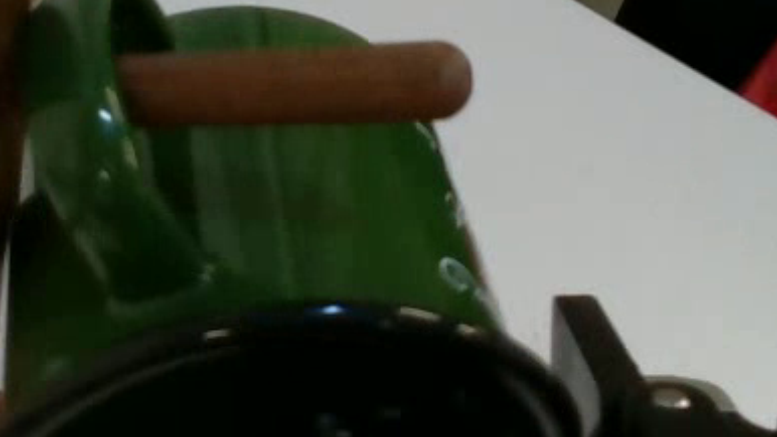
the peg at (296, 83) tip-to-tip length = 42 millimetres
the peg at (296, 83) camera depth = 140 millimetres
